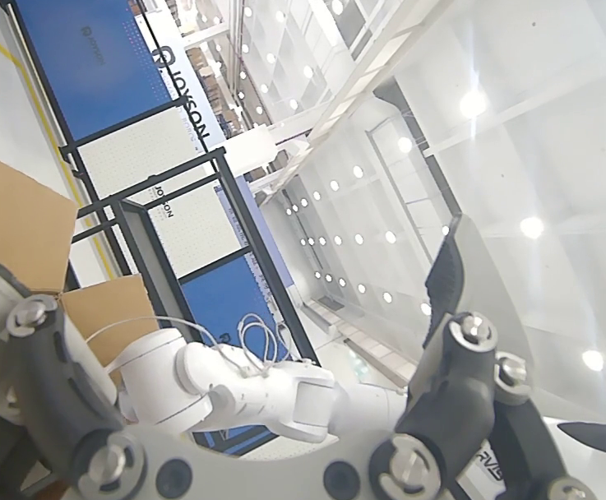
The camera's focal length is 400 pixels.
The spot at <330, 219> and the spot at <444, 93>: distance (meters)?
Roughly 2.58 metres

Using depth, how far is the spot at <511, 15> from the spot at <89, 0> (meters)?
Roughly 4.42 metres

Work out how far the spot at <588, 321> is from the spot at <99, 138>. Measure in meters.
Roughly 5.34 metres

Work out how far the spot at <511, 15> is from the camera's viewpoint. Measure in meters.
Roughly 4.29 metres

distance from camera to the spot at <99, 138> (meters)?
Roughly 3.06 metres

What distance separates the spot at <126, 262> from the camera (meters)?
Roughly 3.15 metres

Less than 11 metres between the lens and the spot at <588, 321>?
Yes

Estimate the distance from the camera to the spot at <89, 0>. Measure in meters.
Roughly 2.93 metres

